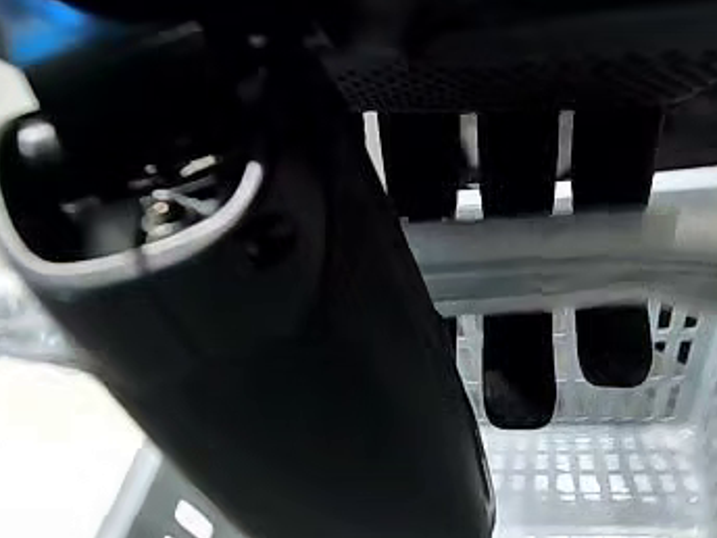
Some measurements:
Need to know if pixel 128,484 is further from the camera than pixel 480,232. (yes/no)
yes
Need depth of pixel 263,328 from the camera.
57 millimetres
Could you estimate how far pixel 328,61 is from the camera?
63 millimetres
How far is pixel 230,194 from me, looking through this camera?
55 millimetres
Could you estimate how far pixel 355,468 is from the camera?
66 millimetres
